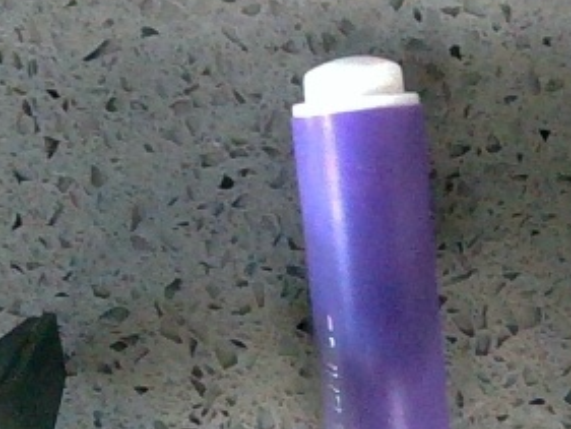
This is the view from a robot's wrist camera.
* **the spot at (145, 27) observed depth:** 10 cm
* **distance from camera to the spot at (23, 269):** 11 cm
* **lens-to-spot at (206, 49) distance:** 10 cm
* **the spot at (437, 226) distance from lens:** 10 cm
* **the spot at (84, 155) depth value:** 10 cm
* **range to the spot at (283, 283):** 10 cm
